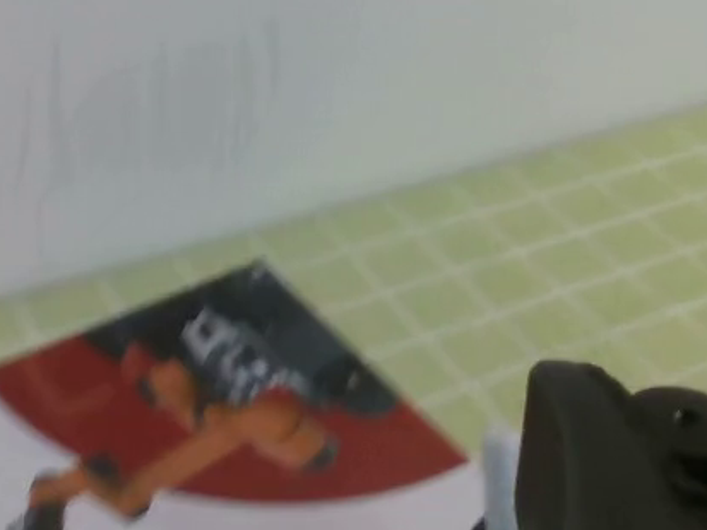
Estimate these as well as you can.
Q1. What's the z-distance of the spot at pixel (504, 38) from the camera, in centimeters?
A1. Approximately 62.9 cm.

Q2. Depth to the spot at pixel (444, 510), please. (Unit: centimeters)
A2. Depth: 47.9 cm.

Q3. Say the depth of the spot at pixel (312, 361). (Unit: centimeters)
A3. About 54.0 cm.

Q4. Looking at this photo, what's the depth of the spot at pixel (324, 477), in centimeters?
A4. That's 48.5 cm.

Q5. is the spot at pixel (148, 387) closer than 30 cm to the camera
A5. Nope

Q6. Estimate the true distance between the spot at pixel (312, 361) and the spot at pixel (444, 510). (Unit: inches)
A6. Around 4.2 in.

